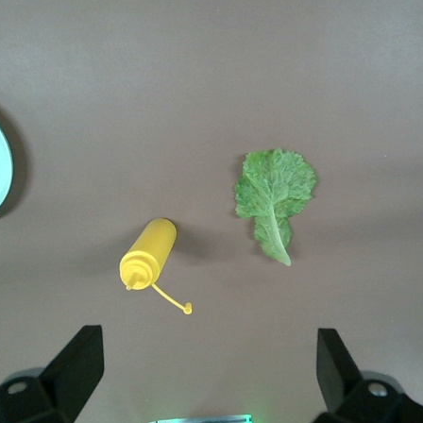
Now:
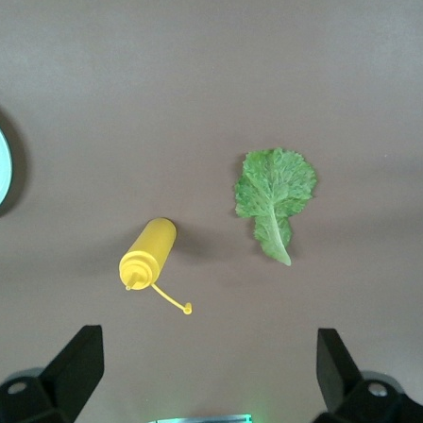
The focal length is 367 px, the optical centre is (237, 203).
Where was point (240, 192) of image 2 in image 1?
[240, 192]
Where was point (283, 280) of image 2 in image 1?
[283, 281]
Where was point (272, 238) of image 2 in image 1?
[272, 238]
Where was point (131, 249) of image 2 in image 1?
[132, 249]
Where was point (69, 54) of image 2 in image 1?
[70, 55]
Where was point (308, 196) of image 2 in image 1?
[307, 197]
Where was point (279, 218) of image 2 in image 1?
[279, 218]
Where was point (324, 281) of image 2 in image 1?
[324, 282]
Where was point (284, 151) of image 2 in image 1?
[284, 152]
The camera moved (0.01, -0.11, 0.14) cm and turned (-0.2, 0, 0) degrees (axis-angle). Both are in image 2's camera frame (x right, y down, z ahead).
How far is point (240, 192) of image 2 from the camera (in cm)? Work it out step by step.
Match in image 1: (240, 192)
Lens distortion: small
With the camera's turn undone = (240, 192) rotated by (0.2, 0, 0) degrees = (240, 191)
Shift in y = 191 - 192 = -1 px, too small to triangulate
Estimated depth: about 54.2 cm
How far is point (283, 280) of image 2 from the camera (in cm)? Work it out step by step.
Match in image 1: (283, 281)
Lens distortion: small
With the camera's turn undone = (283, 281) rotated by (0.2, 0, 0) degrees = (283, 280)
Shift in x = 283 - 283 = 0 px, too small to triangulate
Estimated depth: about 58.7 cm
